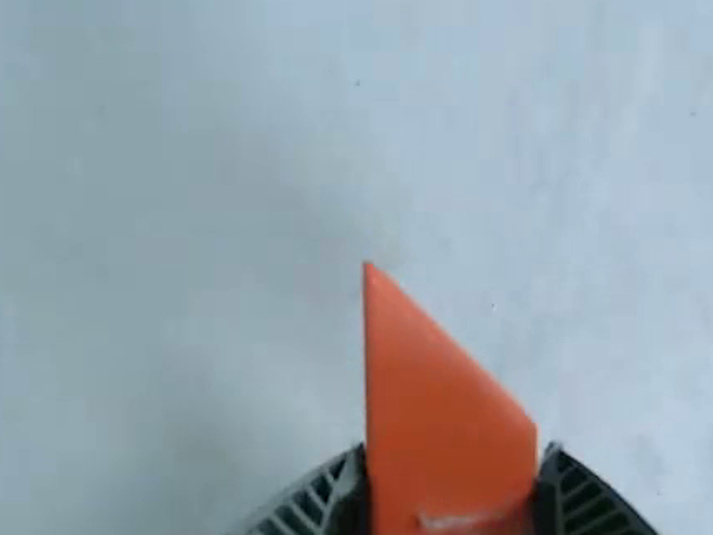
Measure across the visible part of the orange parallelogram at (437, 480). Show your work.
True size ≈ 2.7 cm
Opposite edges: (368, 482), (535, 479)
Size in pixels = √((535 − 368)² + (482 − 479)²) = 167 px
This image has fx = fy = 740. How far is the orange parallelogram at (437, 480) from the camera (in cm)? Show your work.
Distance = focal length × true size / size in pixels = 740 × 2.7 / 167 = 12.0 cm
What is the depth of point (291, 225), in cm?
19.7
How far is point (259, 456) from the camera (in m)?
0.204
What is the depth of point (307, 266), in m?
0.198
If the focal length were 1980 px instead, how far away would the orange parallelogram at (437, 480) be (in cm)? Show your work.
Distance = focal length × true size / size in pixels = 1980 × 2.7 / 167 = 32.0 cm
